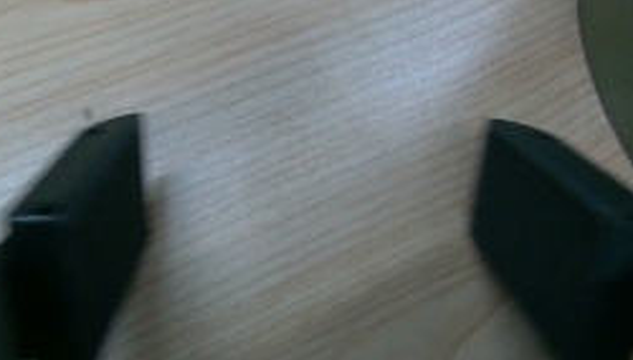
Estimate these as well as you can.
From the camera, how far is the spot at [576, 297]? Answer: About 0.074 meters.
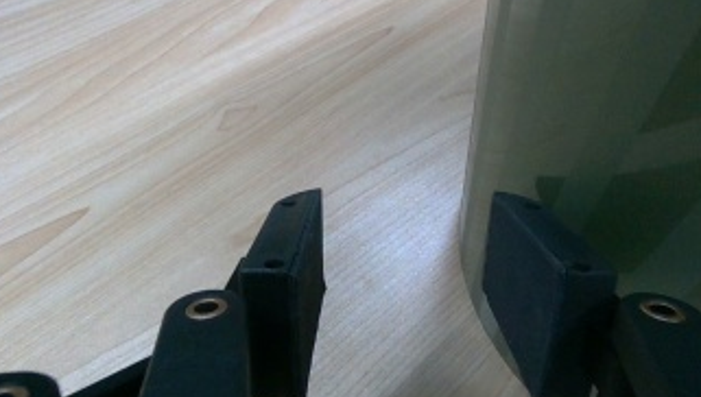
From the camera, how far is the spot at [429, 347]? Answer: About 0.153 meters.
